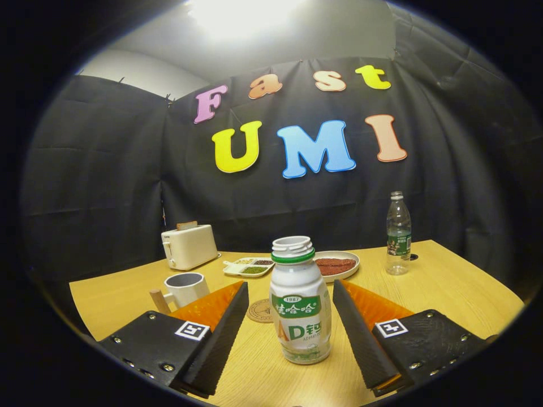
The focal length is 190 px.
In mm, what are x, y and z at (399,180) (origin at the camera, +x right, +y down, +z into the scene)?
(570, -130, 691)

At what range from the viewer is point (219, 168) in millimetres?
956

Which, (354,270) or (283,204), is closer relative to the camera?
(354,270)

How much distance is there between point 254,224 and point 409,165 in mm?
820

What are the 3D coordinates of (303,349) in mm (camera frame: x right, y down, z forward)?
(26, 165, 126)

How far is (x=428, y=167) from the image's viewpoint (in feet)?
2.109

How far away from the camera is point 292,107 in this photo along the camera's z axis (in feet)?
2.777

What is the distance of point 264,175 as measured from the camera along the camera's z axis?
2.874ft

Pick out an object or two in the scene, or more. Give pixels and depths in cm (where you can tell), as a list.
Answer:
- divided dish (248, 267): 55.6 cm
- cream toaster (189, 247): 60.8 cm
- white cup (187, 288): 24.7 cm
- wooden table (457, 294)
- clear water bottle (399, 234)
- small white juice bottle (300, 305): 13.0 cm

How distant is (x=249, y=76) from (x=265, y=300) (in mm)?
1339

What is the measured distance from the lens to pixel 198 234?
0.667 meters

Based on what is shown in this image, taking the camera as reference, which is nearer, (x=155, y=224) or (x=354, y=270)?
(x=354, y=270)

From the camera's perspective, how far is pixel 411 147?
26.31 inches

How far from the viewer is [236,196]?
36.27 inches

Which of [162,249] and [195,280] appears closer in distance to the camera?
[195,280]

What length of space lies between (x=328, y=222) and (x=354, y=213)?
0.412 ft

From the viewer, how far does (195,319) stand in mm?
82

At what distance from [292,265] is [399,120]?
988mm
